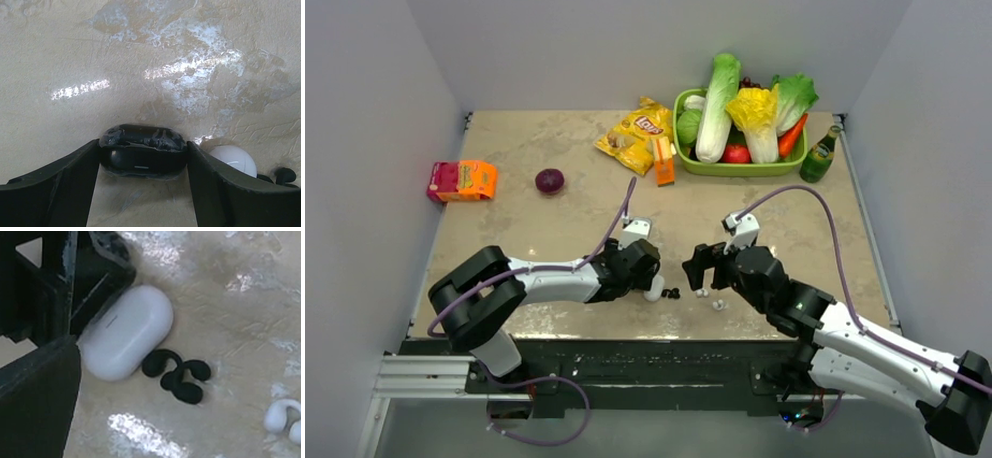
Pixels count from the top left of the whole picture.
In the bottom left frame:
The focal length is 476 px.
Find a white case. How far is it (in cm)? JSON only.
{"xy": [126, 332], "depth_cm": 29.0}
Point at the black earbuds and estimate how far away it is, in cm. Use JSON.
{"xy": [176, 375], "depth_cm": 29.0}
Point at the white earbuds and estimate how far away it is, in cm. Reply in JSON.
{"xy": [288, 419], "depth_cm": 27.3}
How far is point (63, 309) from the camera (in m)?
0.240
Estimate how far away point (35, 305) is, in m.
0.245
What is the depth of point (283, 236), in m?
0.304
